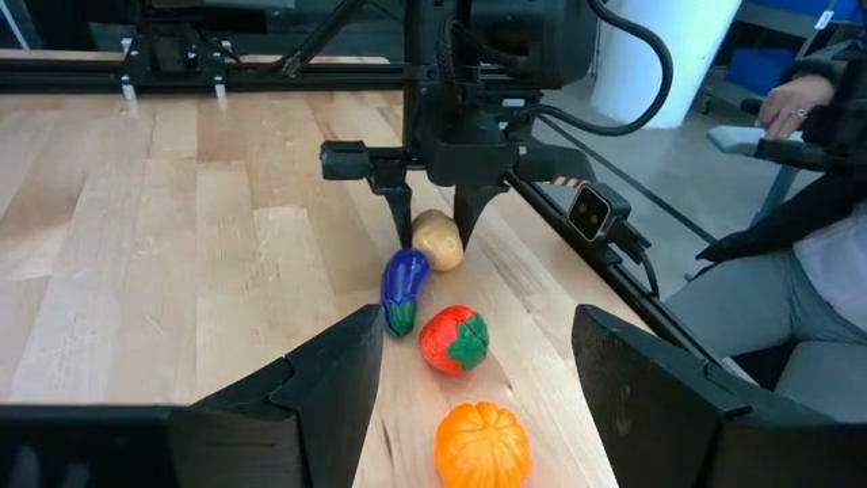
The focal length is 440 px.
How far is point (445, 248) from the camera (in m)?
0.362
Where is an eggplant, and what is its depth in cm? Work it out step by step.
Location: (408, 269)
Edge pixels: (381, 285), (417, 296)
Size in pixels = sqrt((417 - 381)^2 + (296 - 285)^2) = 38 px
Physical size: about 2.8 cm
Distance from the camera = focal length * physical size / size in pixels = 440 * 2.8 / 38 = 32.4 cm
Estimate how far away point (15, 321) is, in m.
0.279
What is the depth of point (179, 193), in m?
0.413
